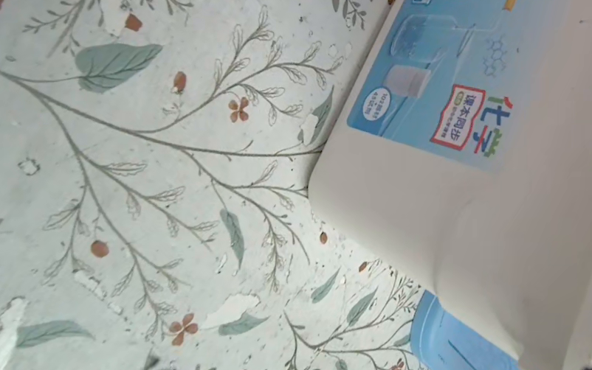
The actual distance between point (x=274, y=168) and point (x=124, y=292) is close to 3.4 inches.
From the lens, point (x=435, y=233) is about 8.3 inches away.
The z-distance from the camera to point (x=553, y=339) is 6.3 inches.
